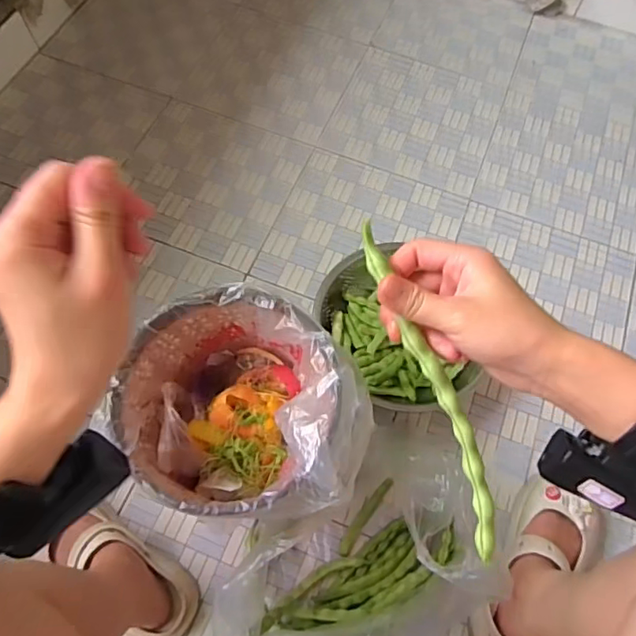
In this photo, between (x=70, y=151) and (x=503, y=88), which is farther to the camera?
(x=503, y=88)

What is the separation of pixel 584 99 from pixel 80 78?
1018 millimetres

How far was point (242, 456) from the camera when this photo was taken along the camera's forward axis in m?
0.61

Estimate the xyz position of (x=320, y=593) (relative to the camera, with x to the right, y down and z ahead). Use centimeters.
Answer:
(0.3, 34.4, 67.8)

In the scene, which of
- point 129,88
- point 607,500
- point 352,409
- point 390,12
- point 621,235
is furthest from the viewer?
point 390,12

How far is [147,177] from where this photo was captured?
0.97 meters

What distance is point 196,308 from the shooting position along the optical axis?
573 millimetres

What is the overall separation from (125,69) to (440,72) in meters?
0.64

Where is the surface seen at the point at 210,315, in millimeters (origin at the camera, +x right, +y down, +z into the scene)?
(-120, -3, 603)

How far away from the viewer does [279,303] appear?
21.94 inches

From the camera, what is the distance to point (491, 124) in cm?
106.3

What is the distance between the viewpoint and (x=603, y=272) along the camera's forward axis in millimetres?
924

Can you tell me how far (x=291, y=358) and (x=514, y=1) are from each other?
107.7 centimetres

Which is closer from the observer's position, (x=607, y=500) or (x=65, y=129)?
(x=607, y=500)

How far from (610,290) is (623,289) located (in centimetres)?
2.4

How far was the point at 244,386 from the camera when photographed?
62.7 cm

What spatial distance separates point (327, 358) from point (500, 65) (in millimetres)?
903

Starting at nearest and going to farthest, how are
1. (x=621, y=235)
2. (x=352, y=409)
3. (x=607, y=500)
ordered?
(x=607, y=500), (x=352, y=409), (x=621, y=235)

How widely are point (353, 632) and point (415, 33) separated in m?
1.14

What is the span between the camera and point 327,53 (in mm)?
1126

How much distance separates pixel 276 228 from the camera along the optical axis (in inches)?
36.66

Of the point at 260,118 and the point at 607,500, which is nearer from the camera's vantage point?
the point at 607,500

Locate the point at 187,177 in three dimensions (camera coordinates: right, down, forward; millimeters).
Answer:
(-235, -253, 976)
